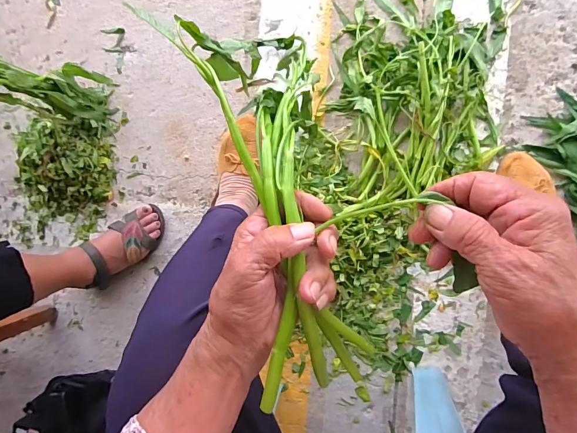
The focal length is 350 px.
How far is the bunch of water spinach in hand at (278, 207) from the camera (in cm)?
28.2
